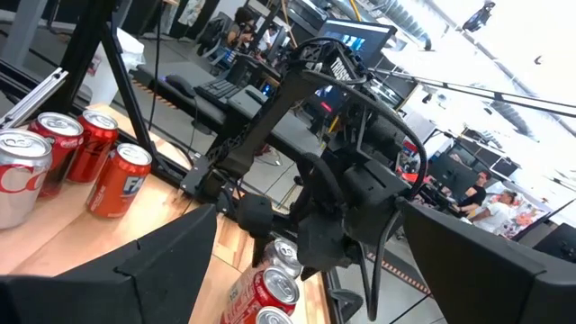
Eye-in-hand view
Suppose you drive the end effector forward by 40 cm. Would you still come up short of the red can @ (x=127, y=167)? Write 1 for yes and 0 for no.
0
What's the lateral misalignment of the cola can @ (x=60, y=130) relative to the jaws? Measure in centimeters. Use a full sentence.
Lining my fingers up with the cola can @ (x=60, y=130) takes a sideways move of 33.0 cm left.
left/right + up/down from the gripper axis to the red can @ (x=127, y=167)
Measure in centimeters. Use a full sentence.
The sideways and vertical offset from the gripper's axis to the red can @ (x=127, y=167) is 25.7 cm left and 10.7 cm down.
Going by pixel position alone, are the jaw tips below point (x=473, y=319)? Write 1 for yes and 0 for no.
0.
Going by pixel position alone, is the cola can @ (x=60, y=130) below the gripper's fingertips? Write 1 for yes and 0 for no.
0.
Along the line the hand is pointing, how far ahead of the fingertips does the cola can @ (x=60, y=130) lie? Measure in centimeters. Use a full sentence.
Moving straight along its axis, the tool tip reaches the level of the cola can @ (x=60, y=130) after 30.2 cm.
